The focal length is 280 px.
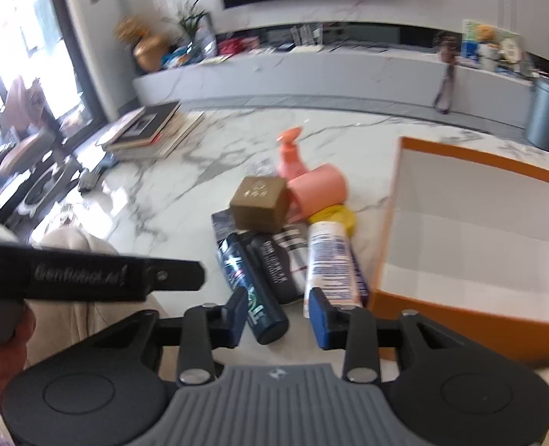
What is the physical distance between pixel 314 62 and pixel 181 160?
4.624ft

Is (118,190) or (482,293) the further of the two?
(118,190)

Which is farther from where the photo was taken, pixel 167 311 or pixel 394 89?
pixel 394 89

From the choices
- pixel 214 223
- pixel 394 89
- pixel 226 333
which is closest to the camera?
pixel 226 333

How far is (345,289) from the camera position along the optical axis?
0.27 meters

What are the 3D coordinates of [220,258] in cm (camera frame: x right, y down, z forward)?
(-6.4, 4.3, 33.6)

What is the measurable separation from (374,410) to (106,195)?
25.01 inches

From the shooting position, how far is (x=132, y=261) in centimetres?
10.5

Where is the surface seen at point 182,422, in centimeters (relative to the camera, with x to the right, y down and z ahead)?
(-1.7, 3.6, 4.1)

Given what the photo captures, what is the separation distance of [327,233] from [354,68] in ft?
5.25

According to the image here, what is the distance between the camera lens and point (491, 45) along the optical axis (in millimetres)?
1082

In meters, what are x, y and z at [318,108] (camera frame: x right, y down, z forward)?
(0.266, -0.702, 1.641)

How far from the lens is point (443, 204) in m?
0.33

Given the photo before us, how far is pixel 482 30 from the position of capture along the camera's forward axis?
1.08 meters

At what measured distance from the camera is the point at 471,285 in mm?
267

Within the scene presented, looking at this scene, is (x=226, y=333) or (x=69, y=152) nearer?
(x=226, y=333)

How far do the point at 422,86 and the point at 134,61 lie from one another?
7.642ft

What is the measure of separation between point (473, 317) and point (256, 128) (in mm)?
576

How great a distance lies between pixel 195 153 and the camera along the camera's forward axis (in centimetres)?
58.2

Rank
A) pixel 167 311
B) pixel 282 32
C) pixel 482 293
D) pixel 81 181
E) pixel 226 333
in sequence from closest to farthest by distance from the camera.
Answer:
pixel 226 333 < pixel 482 293 < pixel 167 311 < pixel 81 181 < pixel 282 32

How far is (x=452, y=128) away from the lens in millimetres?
515

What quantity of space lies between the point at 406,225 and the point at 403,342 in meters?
0.30

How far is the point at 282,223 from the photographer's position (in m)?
0.35
